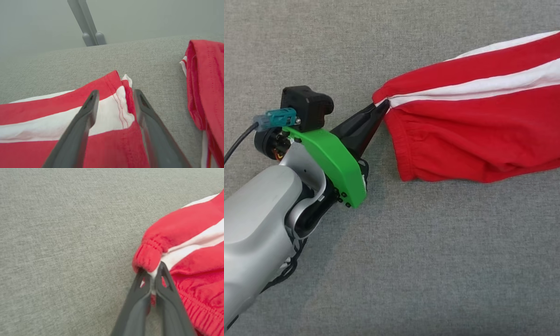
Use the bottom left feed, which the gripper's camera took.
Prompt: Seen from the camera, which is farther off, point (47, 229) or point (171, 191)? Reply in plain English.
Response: I think point (171, 191).

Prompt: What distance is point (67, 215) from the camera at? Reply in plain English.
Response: 6.7 inches, roughly.

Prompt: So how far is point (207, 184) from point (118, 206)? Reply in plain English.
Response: Around 8.7 inches, point to point.

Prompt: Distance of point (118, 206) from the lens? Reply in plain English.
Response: Roughly 7.6 inches from the viewpoint.

